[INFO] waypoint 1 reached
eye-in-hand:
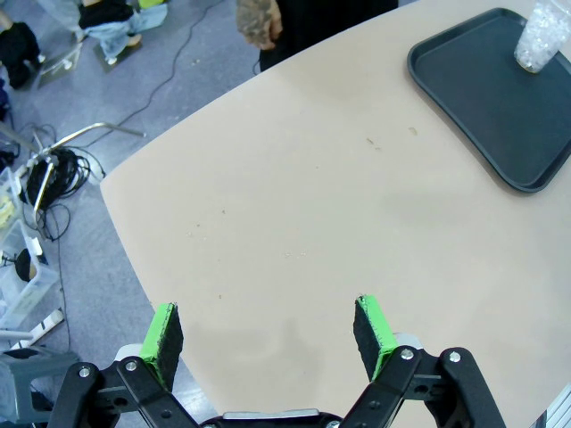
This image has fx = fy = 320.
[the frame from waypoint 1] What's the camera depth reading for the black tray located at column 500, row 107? 354 mm
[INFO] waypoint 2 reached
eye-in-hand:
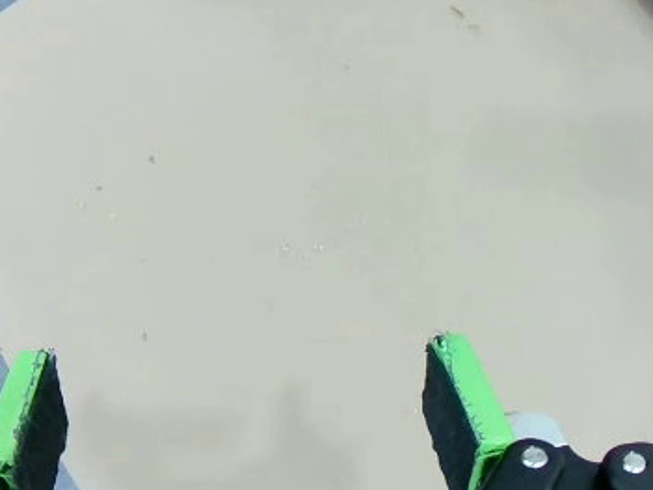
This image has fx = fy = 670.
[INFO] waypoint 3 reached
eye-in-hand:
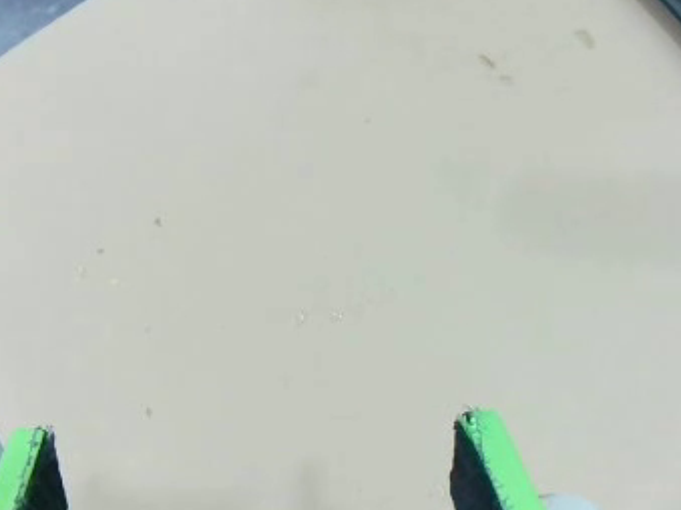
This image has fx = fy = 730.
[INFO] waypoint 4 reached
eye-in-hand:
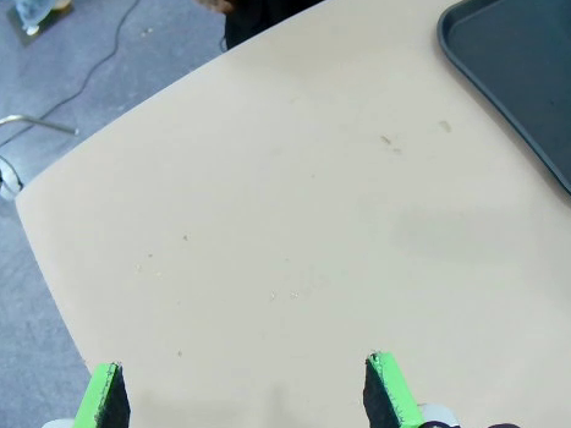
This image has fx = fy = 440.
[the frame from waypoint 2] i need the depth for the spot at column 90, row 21 378 mm
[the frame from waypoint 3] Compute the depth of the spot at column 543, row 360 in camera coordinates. 336 mm
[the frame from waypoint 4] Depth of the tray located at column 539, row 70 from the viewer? 392 mm
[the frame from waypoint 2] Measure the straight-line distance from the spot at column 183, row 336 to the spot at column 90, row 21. 199 mm
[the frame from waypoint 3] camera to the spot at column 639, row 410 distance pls 327 mm
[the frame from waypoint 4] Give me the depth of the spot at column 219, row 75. 417 mm
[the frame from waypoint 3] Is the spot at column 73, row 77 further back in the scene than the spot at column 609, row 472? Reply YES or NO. YES
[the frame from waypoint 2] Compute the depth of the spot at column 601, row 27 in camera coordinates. 360 mm
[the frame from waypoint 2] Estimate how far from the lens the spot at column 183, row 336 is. 345 mm
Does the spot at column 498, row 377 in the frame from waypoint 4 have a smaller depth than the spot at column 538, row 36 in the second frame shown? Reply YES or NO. YES
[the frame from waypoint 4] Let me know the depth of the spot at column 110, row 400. 110 mm
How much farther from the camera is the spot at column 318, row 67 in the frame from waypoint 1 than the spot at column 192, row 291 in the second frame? 58 mm
